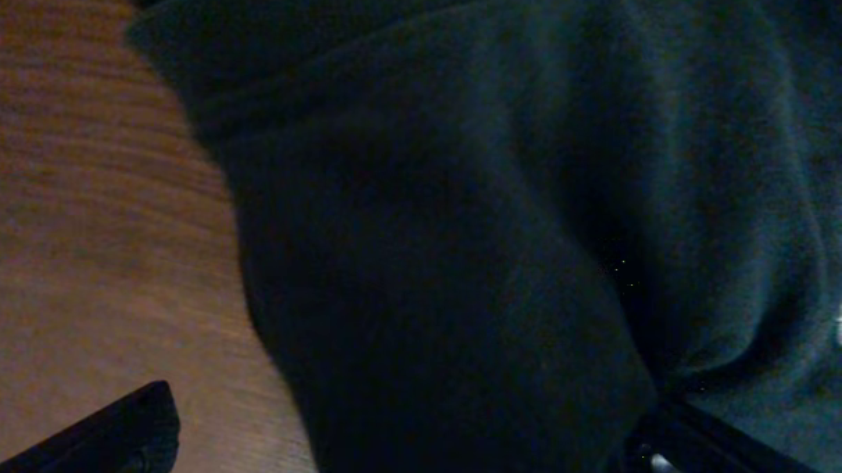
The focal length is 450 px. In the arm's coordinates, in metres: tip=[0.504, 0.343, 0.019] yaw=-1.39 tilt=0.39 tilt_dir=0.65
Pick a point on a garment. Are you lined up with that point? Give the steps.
Garment: at (531, 168)
Going straight down, the gripper lands at: (408, 370)
Error right in the image ≈ 0.029 m
Error up in the image ≈ 0.051 m
Image right, in the arm's axes = (cos(yaw), sin(yaw)) = (cos(-1.39), sin(-1.39)) = (0.180, -0.984)
Image up, in the arm's axes = (-sin(yaw), cos(yaw)) = (0.984, 0.180)
Move = error right · image right + error up · image up = 0.029 · (0.180, -0.984) + 0.051 · (0.984, 0.180) = (0.055, -0.019) m
Goal = tip + move = (0.504, 0.343) + (0.055, -0.019) = (0.559, 0.324) m
Length of the move = √(0.055² + (-0.019)²) = 0.058 m
Lined up (within 0.02 m)? 0.058 ≥ 0.02, so no
